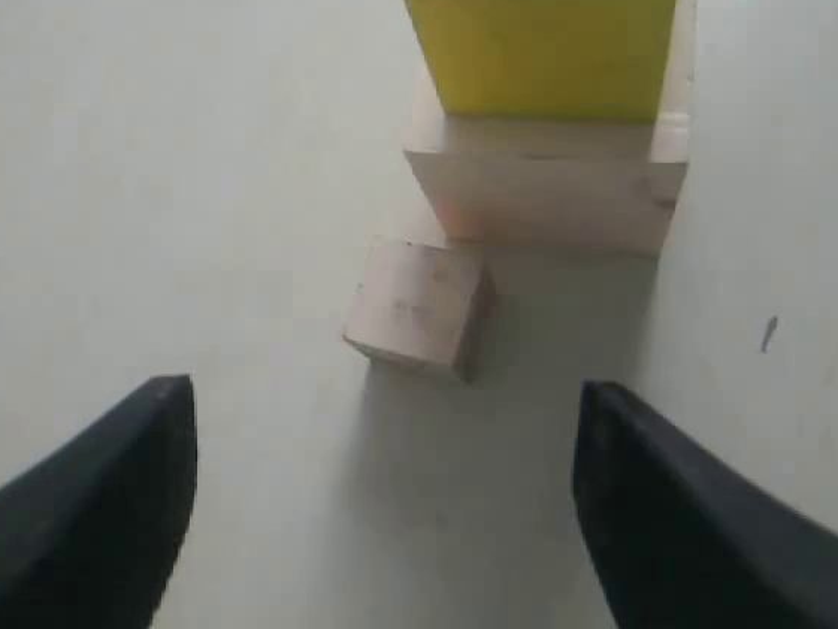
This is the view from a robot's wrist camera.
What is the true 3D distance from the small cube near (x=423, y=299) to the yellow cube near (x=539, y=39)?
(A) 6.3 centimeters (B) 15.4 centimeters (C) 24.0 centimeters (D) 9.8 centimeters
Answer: (D) 9.8 centimeters
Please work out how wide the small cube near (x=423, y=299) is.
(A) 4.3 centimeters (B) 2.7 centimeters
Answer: (A) 4.3 centimeters
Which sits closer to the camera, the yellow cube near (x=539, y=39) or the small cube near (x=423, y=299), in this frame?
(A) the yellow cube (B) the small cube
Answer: (A) the yellow cube
